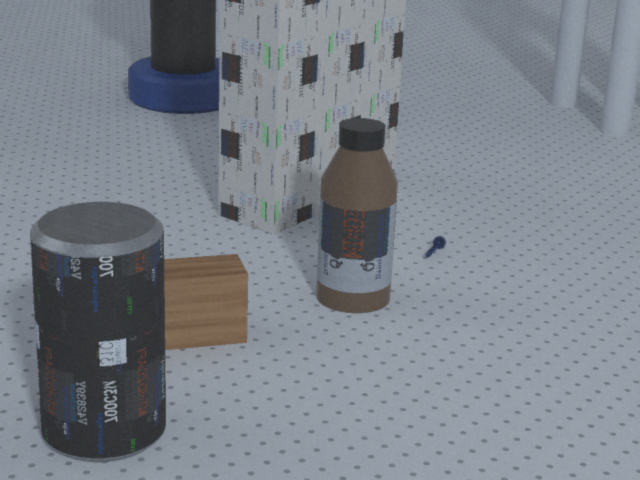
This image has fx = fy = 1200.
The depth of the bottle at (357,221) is 769mm.
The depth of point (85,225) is 596mm.
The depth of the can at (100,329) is 587mm.
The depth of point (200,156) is 1080mm.
